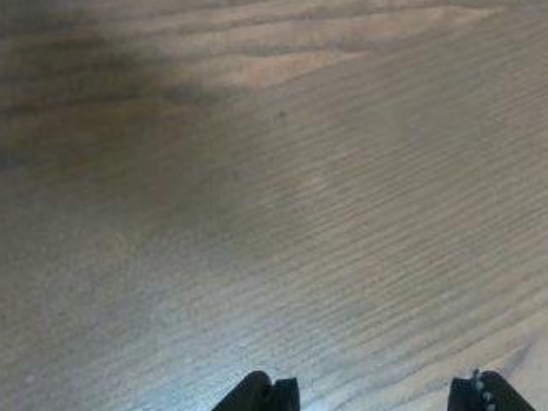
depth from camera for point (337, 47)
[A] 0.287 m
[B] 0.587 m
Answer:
[A]
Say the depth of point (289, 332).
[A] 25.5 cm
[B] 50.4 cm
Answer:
[A]
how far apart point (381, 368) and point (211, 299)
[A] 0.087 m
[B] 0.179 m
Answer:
[A]
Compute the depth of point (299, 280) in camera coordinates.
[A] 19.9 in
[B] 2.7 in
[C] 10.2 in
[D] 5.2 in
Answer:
[C]
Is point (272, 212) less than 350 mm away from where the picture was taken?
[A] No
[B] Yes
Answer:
[B]
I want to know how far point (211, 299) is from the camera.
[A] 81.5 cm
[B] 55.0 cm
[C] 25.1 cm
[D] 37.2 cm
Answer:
[C]
